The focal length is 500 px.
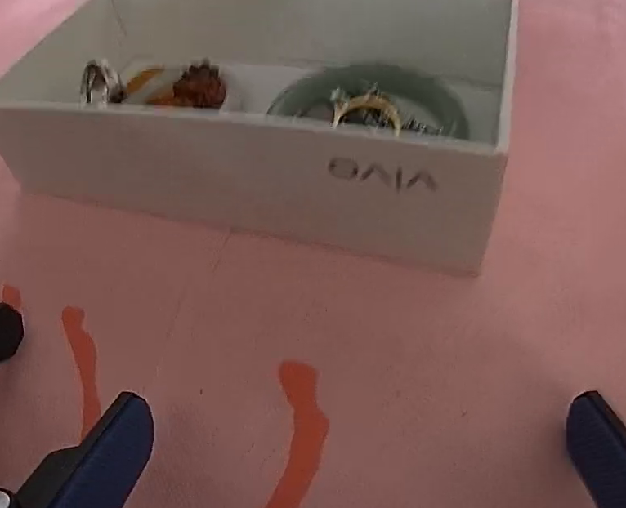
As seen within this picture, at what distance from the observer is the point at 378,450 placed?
0.366 feet

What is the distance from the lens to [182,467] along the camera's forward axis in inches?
4.53

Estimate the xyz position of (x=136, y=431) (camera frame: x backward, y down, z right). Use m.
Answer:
(-0.103, 0.039, -0.040)

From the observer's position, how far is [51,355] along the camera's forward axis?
0.457 ft

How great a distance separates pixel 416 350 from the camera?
0.412 ft

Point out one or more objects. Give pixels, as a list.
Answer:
- green bangle (404, 81)

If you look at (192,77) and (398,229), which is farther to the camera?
(192,77)

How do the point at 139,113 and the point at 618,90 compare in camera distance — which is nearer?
the point at 139,113

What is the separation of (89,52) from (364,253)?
164 mm

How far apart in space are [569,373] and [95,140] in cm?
15.2

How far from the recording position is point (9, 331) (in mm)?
137

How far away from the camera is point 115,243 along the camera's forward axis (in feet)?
0.533

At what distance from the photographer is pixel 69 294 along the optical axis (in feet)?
0.501

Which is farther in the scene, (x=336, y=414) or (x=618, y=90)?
(x=618, y=90)

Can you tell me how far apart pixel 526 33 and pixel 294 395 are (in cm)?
19.5

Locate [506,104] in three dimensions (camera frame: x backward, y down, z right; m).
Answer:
(-0.111, -0.036, 0.046)

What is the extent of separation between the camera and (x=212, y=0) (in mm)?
195
